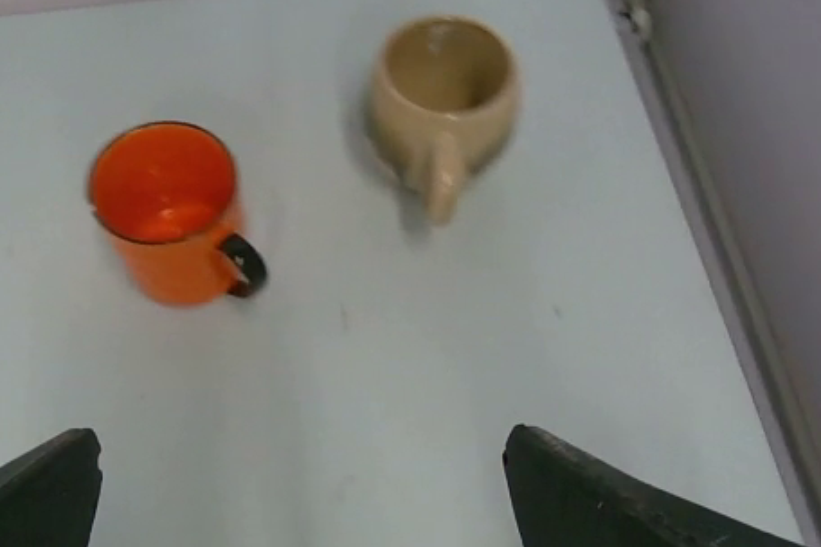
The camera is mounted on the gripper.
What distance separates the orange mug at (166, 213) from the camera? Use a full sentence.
Along the camera's viewing axis, the orange mug at (166, 213) is 0.48m out.
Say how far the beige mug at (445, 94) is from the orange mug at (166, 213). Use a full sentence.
A straight line from the beige mug at (445, 94) to the orange mug at (166, 213) would be 0.21m long.
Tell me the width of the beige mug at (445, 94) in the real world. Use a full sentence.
Width-wise, the beige mug at (445, 94) comes in at 0.09m.
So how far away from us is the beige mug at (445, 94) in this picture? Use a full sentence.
Looking through the camera, the beige mug at (445, 94) is about 0.48m away.
